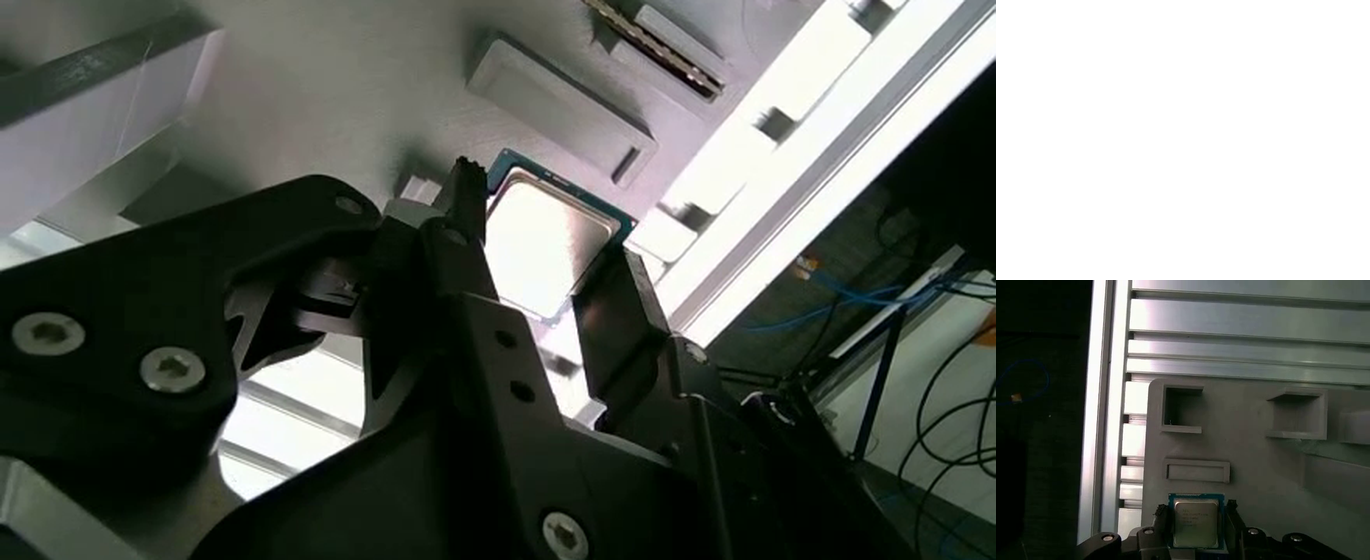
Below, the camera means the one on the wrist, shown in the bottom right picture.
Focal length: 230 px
Not the length, the width: how wide is the raised block at pixel column 1197, row 470? 1.9 centimetres
How much length does the raised block at pixel column 1197, row 470 have? 5.7 centimetres
Find the distance between the cpu at pixel column 1195, row 523 and the camera. 14.0 centimetres
